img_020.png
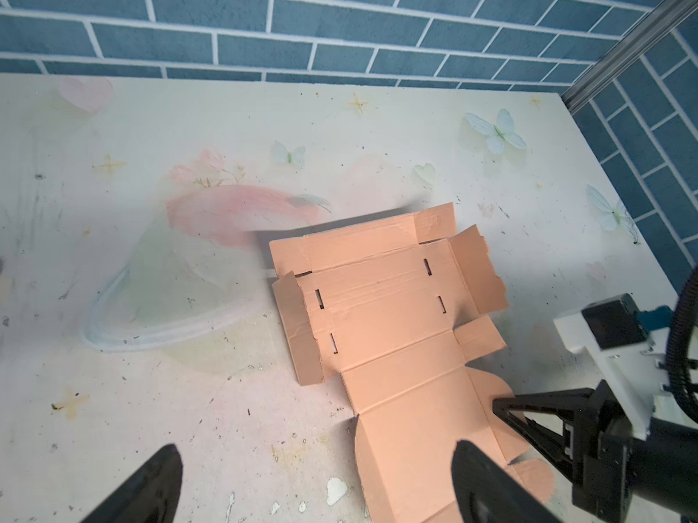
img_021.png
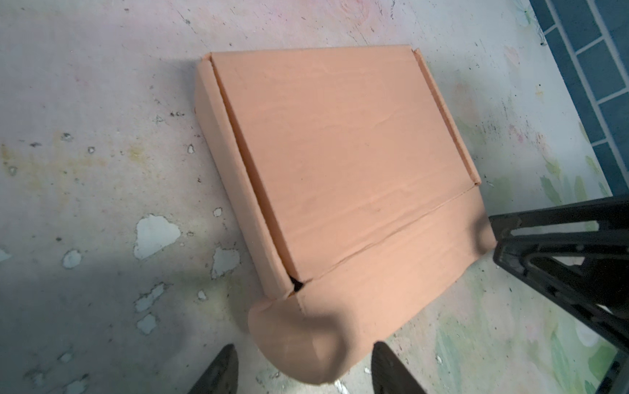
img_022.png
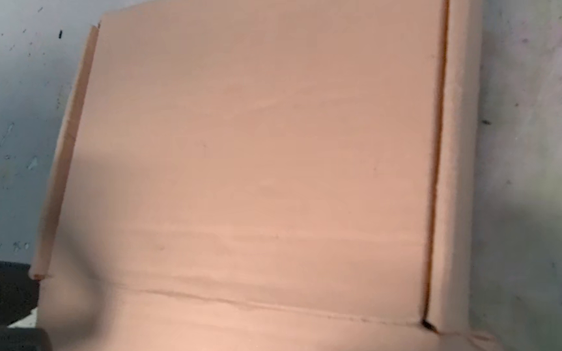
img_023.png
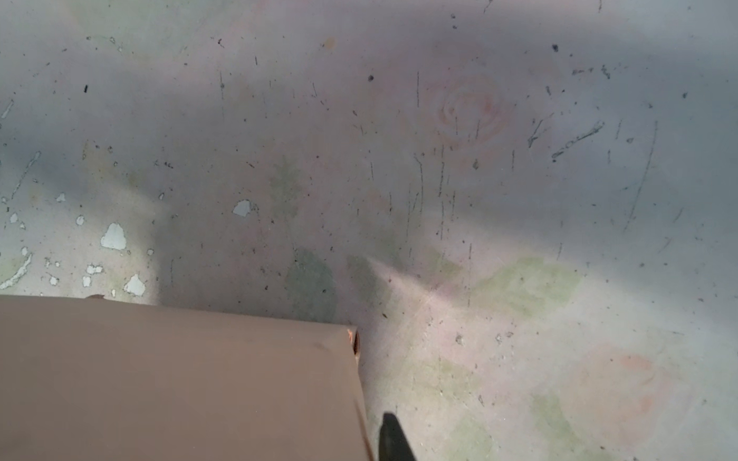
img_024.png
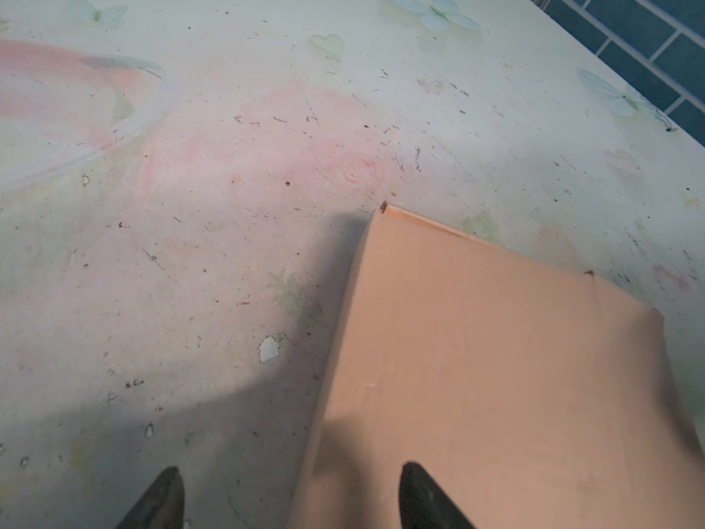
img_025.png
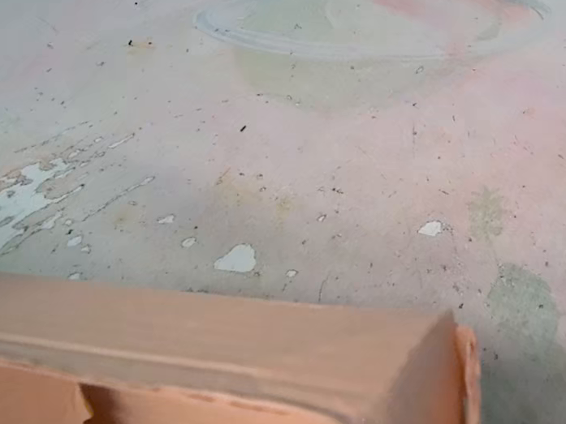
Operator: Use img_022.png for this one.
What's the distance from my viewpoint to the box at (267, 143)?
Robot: 0.136 meters.
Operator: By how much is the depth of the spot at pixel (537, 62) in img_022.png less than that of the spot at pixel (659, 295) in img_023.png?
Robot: 0.041 meters.
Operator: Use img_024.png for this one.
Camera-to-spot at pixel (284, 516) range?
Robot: 0.132 meters.
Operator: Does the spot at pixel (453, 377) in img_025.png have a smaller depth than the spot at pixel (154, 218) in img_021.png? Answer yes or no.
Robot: Yes.
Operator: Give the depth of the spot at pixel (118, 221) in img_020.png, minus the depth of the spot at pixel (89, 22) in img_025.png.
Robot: -0.249 meters.
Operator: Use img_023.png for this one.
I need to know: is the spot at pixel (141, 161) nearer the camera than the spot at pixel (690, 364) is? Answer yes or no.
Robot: No.
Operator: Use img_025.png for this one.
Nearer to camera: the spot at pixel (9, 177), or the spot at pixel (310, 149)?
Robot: The spot at pixel (310, 149).
